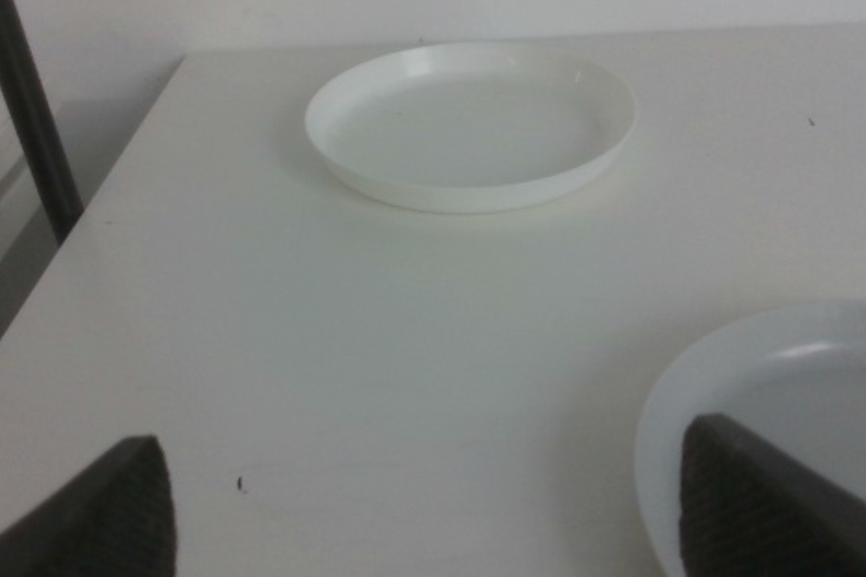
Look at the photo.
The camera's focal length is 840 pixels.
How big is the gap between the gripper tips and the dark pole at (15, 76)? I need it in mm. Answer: 357 mm.
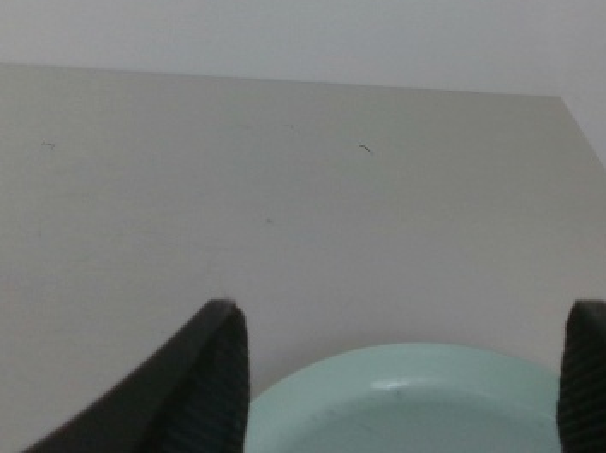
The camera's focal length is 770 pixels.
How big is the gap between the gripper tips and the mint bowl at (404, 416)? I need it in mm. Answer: 220 mm.
